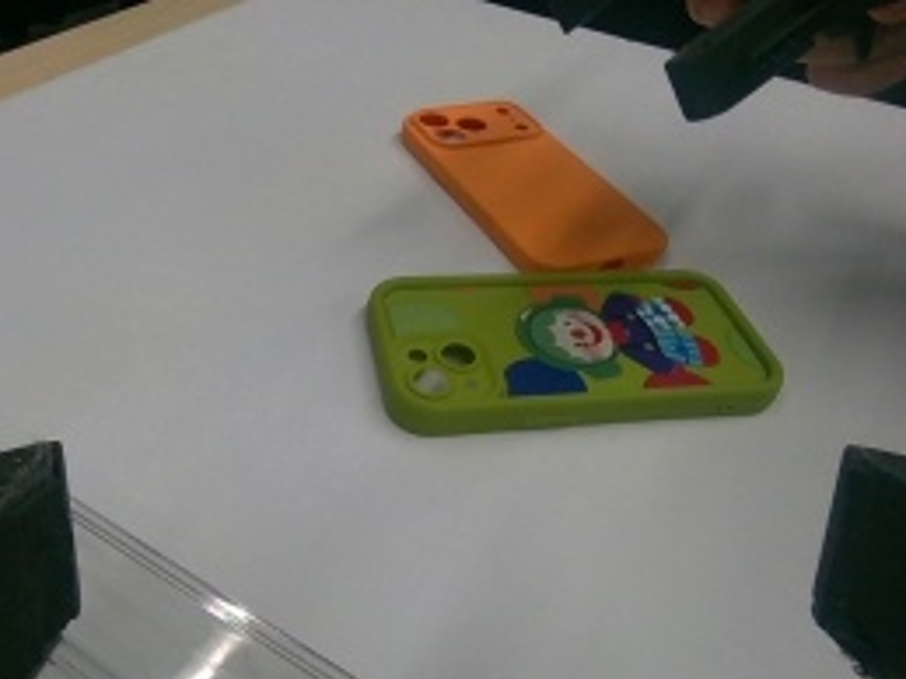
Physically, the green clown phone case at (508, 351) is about 6.0 inches in length.
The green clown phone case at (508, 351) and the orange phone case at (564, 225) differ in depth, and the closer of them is the green clown phone case.
